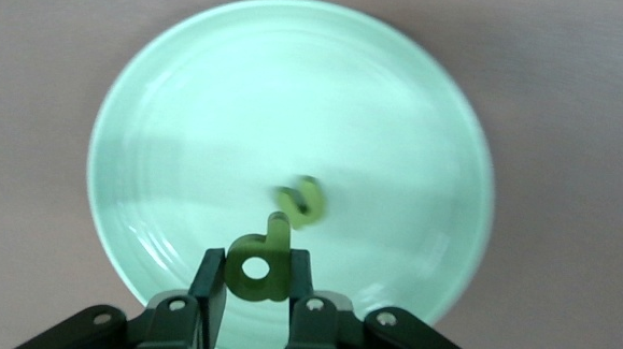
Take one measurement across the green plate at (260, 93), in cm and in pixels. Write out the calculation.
Physical span ≈ 19.4 cm
Edge pixels: (90, 142), (490, 168)
Apparent span = √((490 - 90)² + (168 - 142)²) = 401 px
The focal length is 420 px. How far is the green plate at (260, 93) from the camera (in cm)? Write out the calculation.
Depth = focal length × physical span / apparent span = 420 × 19.4 / 401 = 20.3 cm
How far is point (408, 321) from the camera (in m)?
0.109
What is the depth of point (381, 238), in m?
0.226
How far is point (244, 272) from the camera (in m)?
0.154
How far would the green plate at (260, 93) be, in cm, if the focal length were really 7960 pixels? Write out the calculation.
Depth = focal length × physical span / apparent span = 7960 × 19.4 / 401 = 385.1 cm
